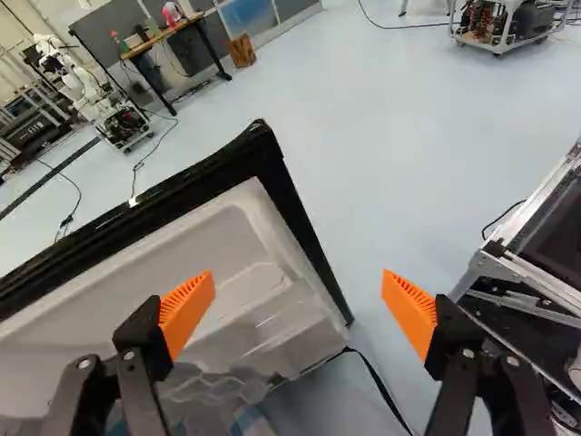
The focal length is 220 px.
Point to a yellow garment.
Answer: yellow garment not visible
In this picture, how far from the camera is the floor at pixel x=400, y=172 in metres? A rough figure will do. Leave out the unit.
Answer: 1.1
